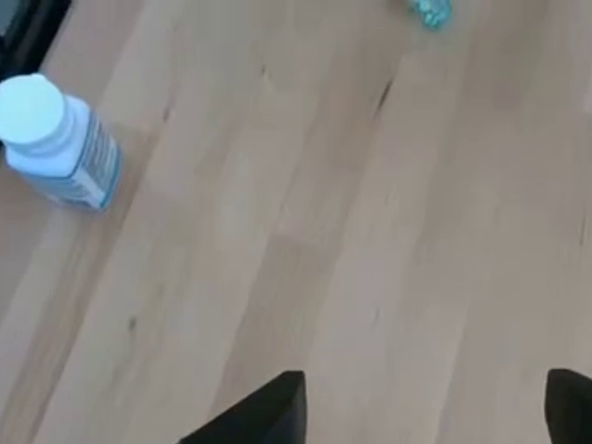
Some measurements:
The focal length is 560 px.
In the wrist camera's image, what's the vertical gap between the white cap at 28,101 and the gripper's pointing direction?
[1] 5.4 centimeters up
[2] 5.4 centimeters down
[1] 5.4 centimeters up
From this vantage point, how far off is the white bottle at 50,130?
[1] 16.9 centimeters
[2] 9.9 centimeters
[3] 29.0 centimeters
[3] 29.0 centimeters
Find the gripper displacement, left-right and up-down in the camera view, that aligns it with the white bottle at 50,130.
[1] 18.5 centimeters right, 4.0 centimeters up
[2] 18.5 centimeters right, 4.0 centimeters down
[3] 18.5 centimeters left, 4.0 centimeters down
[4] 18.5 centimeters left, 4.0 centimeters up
[4] 18.5 centimeters left, 4.0 centimeters up
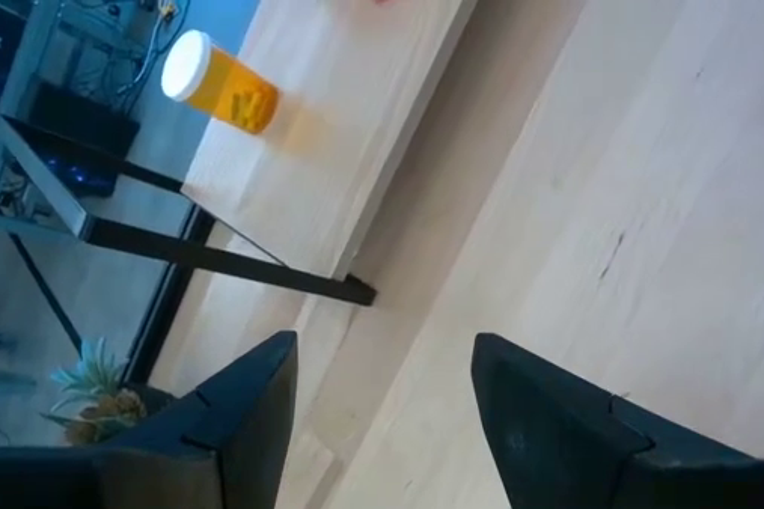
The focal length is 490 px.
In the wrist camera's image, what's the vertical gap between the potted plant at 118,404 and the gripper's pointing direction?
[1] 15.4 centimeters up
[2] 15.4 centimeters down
[2] 15.4 centimeters down
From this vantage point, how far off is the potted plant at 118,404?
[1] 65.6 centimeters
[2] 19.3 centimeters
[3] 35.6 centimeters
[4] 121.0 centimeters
[3] 35.6 centimeters
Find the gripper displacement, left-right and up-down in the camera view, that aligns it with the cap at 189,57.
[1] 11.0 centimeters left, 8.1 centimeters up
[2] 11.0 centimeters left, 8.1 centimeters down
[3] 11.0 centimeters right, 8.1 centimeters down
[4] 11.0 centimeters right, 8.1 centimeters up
[1] 11.0 centimeters left, 8.1 centimeters up
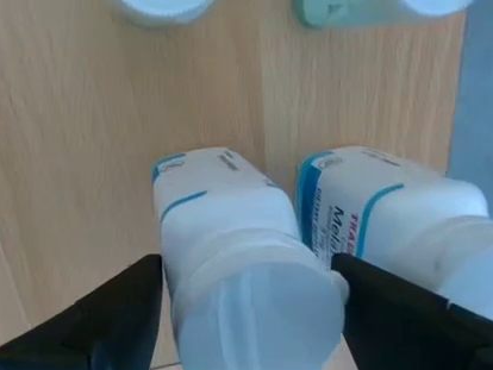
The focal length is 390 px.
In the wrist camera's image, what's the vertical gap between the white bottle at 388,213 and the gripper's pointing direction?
1.7 centimeters up
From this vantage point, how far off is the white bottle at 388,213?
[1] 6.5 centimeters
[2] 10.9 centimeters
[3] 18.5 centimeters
[2] 10.9 centimeters
